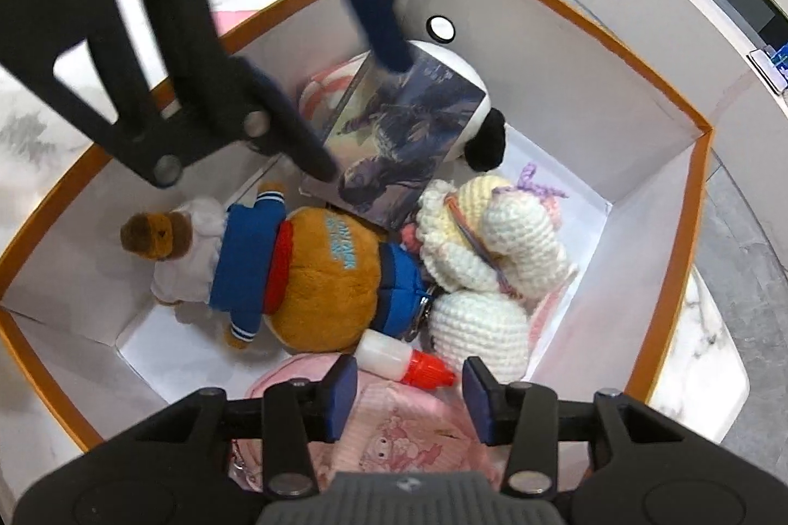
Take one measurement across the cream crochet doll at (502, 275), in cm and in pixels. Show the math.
True span ~ 6.6 cm
Endpoints: (441, 286), (571, 264)
Span in pixels = sqrt((571 - 441)**2 + (286 - 264)**2) = 132 px
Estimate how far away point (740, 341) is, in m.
0.78
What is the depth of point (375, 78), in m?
0.18
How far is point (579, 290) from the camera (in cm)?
25.8
